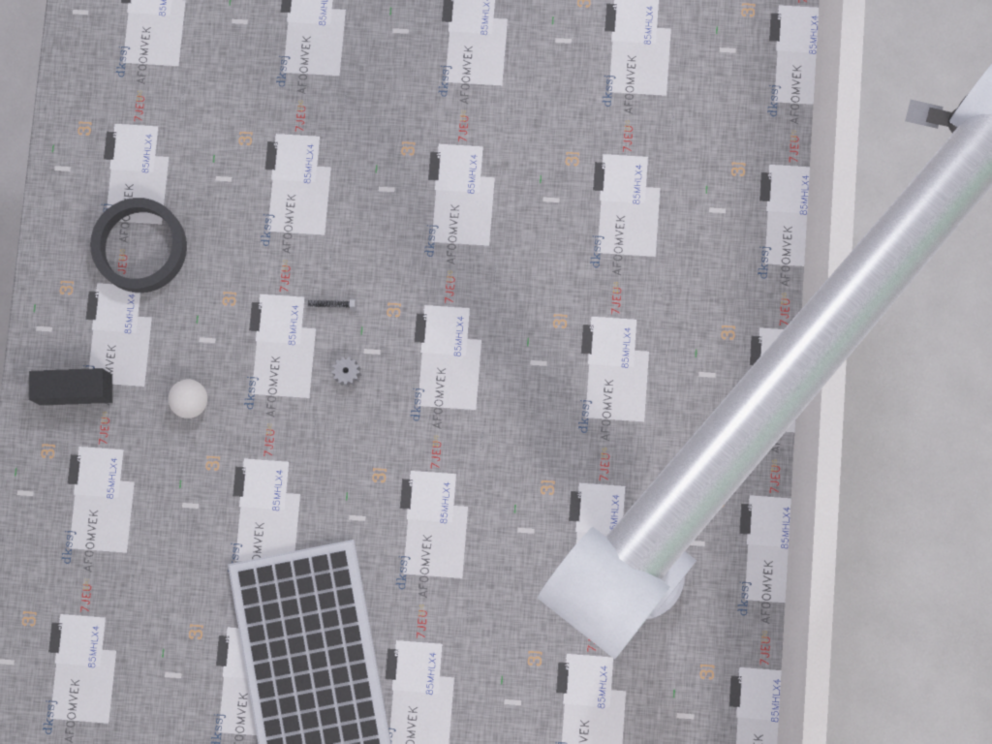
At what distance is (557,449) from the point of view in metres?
2.094

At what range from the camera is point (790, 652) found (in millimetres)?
1952

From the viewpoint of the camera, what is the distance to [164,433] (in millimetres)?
2118

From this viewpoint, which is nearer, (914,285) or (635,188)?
(635,188)

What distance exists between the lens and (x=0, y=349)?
109.46 inches

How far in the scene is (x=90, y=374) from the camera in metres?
2.088

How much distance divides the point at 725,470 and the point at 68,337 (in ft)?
2.924

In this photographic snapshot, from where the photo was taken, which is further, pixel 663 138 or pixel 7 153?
pixel 7 153

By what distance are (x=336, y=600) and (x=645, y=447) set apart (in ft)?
1.146

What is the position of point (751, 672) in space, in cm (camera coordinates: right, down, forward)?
(25.5, 30.0, 204.8)

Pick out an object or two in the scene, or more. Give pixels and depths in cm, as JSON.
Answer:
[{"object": "ball", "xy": [188, 398], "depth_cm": 208.3}, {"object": "block", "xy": [71, 387], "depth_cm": 208.7}]

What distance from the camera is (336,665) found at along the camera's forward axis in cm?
205.7

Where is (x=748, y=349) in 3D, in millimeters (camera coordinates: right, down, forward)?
(258, -23, 2100)

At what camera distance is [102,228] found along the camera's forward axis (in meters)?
2.132

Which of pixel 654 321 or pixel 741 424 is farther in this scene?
pixel 654 321

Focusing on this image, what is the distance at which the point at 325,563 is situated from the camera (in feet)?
6.794

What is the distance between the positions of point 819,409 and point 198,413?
64.7 centimetres

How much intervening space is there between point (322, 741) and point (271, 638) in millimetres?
114
